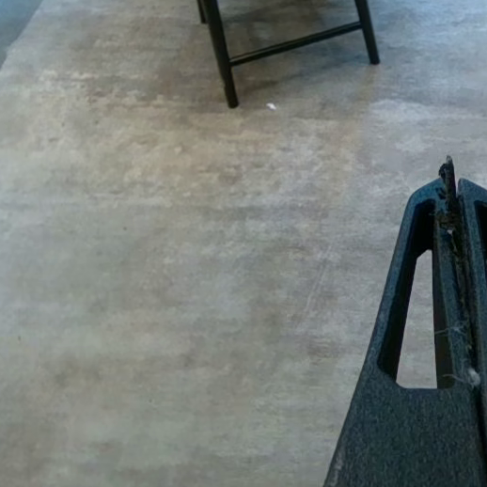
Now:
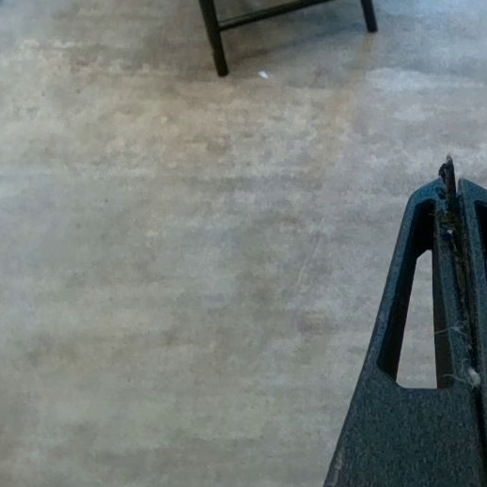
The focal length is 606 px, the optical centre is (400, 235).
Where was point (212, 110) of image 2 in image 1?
[223, 141]
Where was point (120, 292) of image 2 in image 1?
[140, 317]
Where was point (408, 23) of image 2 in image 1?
[408, 55]
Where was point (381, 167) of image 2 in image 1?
[383, 197]
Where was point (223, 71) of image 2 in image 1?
[233, 103]
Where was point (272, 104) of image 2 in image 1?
[280, 135]
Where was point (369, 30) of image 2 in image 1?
[372, 62]
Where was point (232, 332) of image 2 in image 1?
[245, 355]
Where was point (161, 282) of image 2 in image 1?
[178, 307]
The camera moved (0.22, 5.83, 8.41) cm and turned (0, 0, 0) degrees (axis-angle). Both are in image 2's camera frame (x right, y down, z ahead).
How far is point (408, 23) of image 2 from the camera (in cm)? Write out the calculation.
In image 1: (408, 55)
Lens distortion: small
Corrected for the turn = (408, 55) rotated by (0, 0, 0) degrees = (408, 55)
Shift in y = 55 − 23 = 32 px
Pixels from centre = 55 − 235 = -180 px
Depth = (focal length × move down − pixels from centre × move ahead) / shift = (606 × 5.83 − (-180) × 8.41) / 32 = (3532.98 − (-1513.8)) / 32 = 5046.78 / 32 = 157.7 cm
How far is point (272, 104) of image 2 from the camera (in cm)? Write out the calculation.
In image 1: (280, 135)
Lens distortion: small
Corrected for the turn = (280, 135) rotated by (0, 0, 0) degrees = (280, 135)
Shift in y = 135 − 104 = 31 px
Pixels from centre = 135 − 235 = -100 px
Depth = (focal length × move down − pixels from centre × move ahead) / shift = (606 × 5.83 − (-100) × 8.41) / 31 = (3532.98 − (-841)) / 31 = 4373.98 / 31 = 141.1 cm
